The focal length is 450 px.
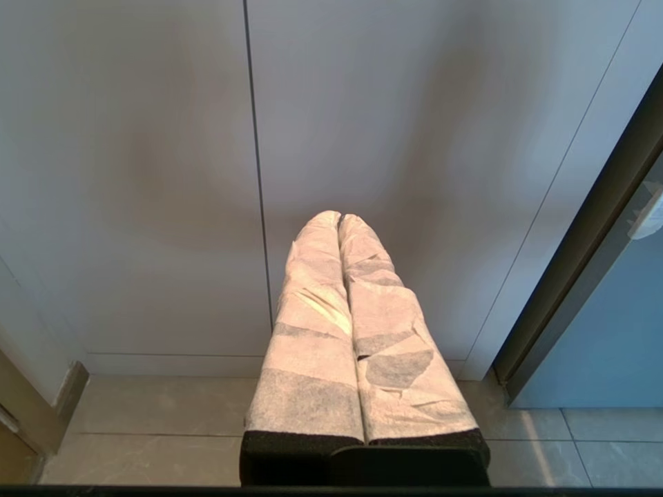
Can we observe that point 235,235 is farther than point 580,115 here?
Yes

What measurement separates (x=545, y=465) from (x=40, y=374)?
1122mm

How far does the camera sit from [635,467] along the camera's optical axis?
1.070m

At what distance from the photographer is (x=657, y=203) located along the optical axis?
0.674m

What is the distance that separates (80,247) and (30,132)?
234 millimetres

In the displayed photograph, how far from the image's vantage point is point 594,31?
0.580m

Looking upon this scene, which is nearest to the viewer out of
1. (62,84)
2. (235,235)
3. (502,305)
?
(62,84)

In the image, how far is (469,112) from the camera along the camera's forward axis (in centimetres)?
64.6

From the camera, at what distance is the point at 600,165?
0.728m

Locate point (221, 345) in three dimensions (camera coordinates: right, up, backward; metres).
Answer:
(-0.259, -0.223, -1.036)

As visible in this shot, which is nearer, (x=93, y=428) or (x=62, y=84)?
(x=62, y=84)

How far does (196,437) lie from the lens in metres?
1.031

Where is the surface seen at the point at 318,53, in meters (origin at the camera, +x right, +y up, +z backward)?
(-0.019, 0.244, -0.572)

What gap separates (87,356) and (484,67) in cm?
101.5

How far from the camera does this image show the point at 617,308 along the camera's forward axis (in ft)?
2.792

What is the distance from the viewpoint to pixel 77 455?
3.200 feet

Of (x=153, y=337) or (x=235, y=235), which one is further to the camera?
(x=153, y=337)

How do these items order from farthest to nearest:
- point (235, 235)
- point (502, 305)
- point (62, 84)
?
1. point (502, 305)
2. point (235, 235)
3. point (62, 84)

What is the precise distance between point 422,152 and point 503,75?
0.144 meters

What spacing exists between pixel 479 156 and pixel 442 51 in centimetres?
17.9

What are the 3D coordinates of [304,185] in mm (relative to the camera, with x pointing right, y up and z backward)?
(-46, 100, -719)

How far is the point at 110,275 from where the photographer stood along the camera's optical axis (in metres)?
0.839

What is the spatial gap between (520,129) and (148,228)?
603 millimetres
